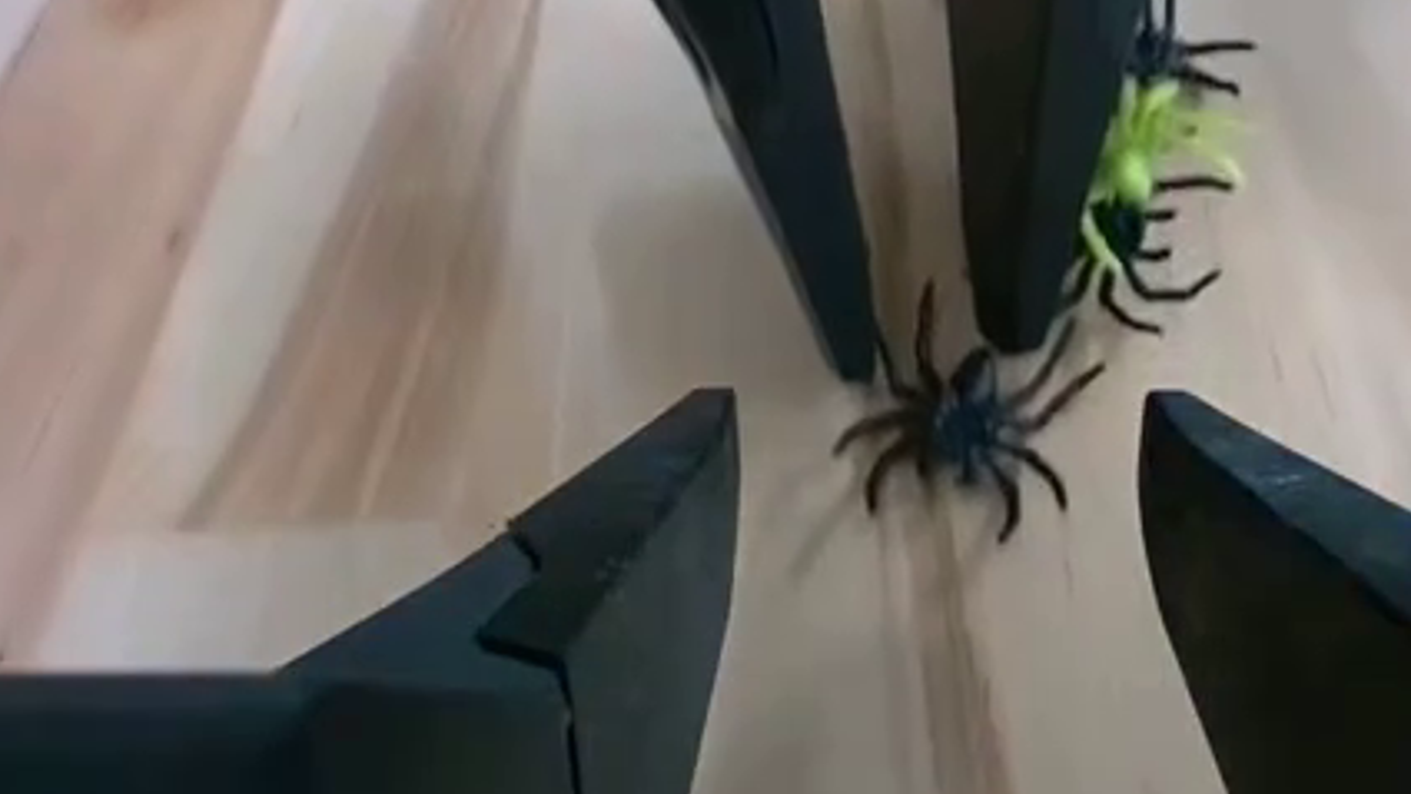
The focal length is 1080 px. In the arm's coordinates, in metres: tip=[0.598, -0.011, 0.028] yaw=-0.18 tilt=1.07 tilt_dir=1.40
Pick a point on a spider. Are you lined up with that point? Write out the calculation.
Spider: at (961, 426)
Going straight down, the gripper lands at: (956, 534)
Gap right in the picture: about 0.001 m
Gap up in the picture: about 0.014 m
Picture right, in the arm's axes = (cos(yaw), sin(yaw)) = (cos(-0.18), sin(-0.18)) = (0.984, -0.179)
Picture up, in the arm's axes = (-sin(yaw), cos(yaw)) = (0.179, 0.984)
Move = gap right * picture right + gap up * picture up = 0.001 * (0.984, -0.179) + 0.014 * (0.179, 0.984) = (0.003, 0.014) m
Goal = tip + move = (0.598, -0.011) + (0.003, 0.014) = (0.601, 0.003) m
Length of the move = sqrt(0.003^2 + 0.014^2) = 0.014 m
Lined up (within 0.02 m)? 0.014 < 0.02, so yes
